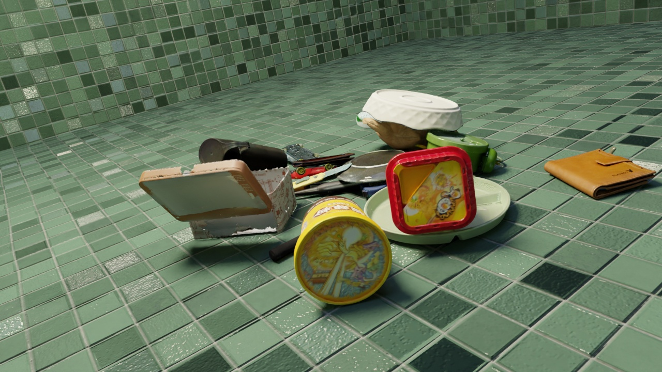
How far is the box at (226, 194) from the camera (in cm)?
81.7
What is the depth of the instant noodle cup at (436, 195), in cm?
69.0
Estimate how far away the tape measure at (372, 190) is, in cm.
88.6
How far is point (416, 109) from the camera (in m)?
0.954
